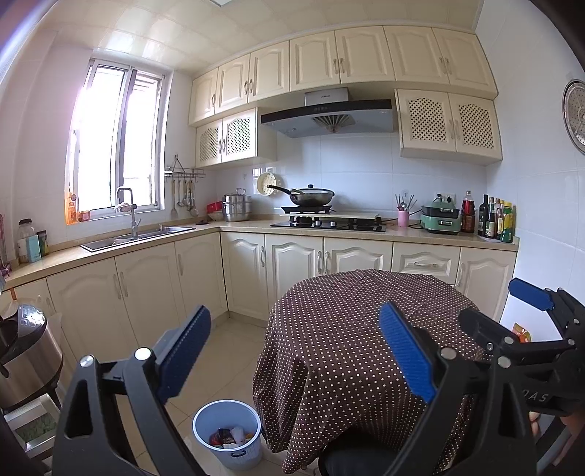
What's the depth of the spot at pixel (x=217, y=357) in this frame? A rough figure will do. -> 128 cm.
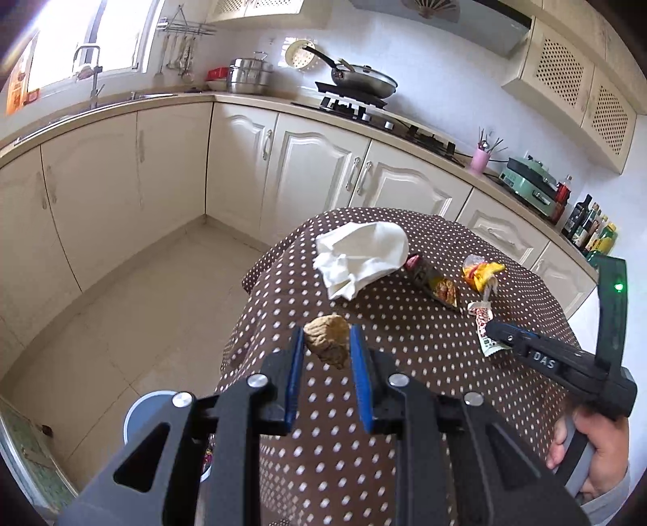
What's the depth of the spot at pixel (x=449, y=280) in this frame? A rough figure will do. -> 30 cm.
